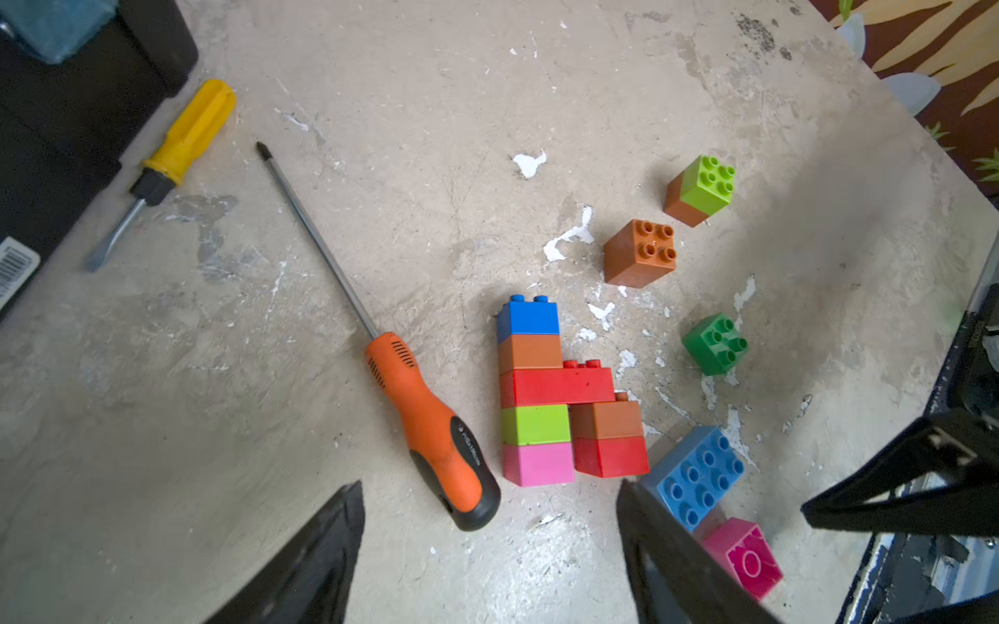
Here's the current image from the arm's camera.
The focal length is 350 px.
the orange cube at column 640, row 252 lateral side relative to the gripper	Right
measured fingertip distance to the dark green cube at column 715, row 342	22 centimetres
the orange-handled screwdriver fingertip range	9 centimetres
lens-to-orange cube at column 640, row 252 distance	24 centimetres
